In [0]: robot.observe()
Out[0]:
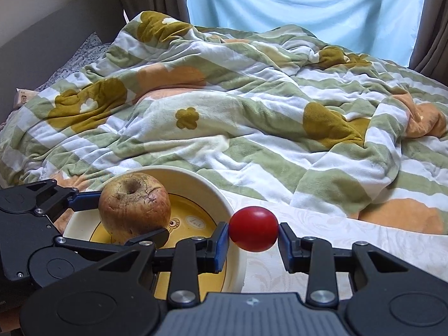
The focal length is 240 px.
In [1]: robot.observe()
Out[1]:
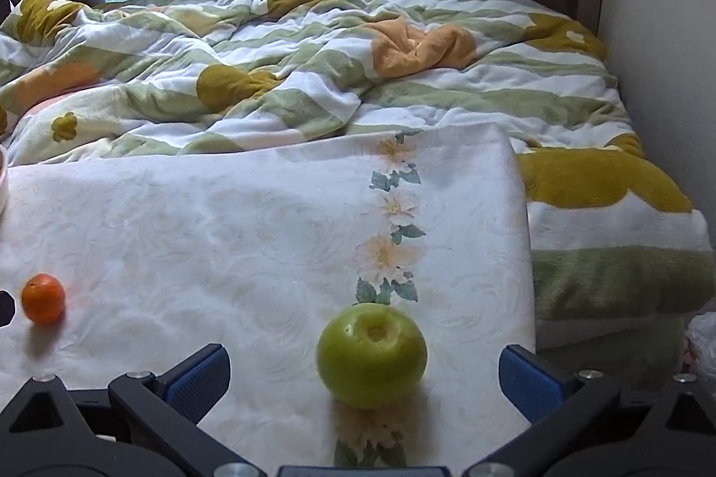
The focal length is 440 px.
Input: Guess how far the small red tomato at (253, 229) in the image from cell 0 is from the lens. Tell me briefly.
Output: I'd estimate 12.5 cm.
